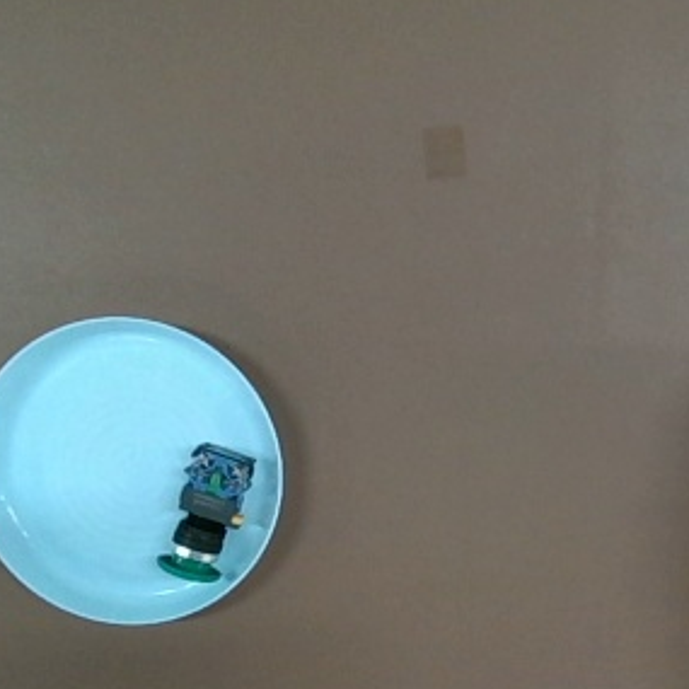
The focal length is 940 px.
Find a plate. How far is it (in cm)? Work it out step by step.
Position in the image: (93, 421)
Edge pixels: (124, 317), (124, 622)
Size in pixels = 622 - 317 = 305 px
Physical size ~ 18.4 cm
Depth = focal length * physical size / size in pixels = 940 * 18.4 / 305 = 56.7 cm
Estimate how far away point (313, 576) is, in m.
0.589
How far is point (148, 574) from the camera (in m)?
0.580
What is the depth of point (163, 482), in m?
0.573
